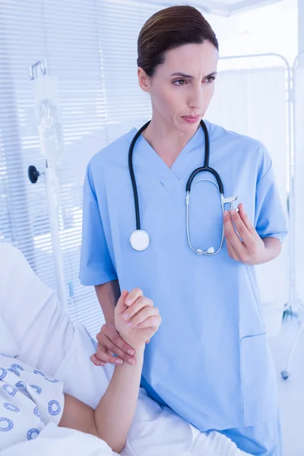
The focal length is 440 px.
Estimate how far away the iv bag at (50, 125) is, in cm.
166.4
